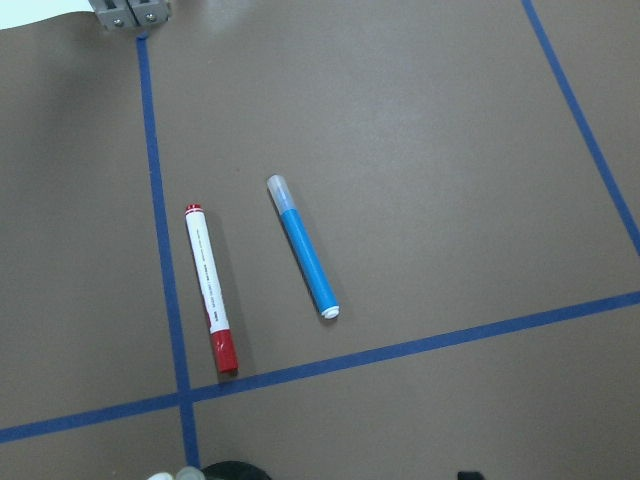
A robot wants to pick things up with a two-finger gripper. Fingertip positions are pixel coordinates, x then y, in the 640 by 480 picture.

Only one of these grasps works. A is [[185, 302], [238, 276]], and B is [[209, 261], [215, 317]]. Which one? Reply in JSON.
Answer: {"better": "A", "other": "too_narrow"}

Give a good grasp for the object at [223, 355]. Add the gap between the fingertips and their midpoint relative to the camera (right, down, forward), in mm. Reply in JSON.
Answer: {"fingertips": [[189, 290], [233, 278]], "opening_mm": 36, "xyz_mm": [-89, 38, 379]}

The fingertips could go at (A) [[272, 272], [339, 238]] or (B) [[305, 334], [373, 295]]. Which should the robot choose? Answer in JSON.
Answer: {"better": "A", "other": "off_balance"}

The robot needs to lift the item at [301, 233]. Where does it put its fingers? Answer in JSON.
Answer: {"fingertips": [[281, 253], [322, 237]]}

